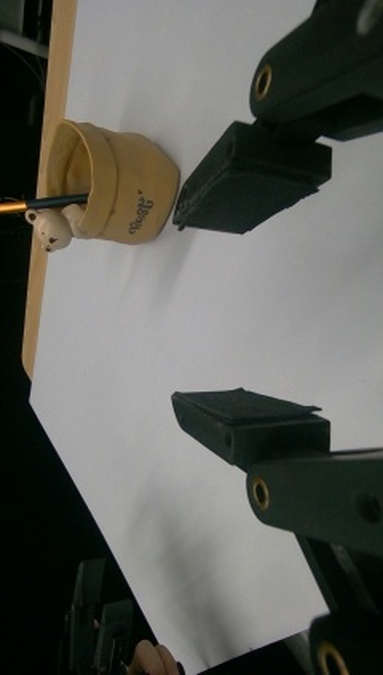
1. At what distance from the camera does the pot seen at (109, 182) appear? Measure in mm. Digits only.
230
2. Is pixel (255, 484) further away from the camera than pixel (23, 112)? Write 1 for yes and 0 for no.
0
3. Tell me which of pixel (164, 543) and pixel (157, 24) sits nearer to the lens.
pixel (157, 24)
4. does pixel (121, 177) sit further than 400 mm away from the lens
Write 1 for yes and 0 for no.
0
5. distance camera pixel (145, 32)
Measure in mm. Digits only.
266
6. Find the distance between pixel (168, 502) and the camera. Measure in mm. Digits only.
384
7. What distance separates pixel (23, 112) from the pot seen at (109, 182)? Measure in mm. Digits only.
1992
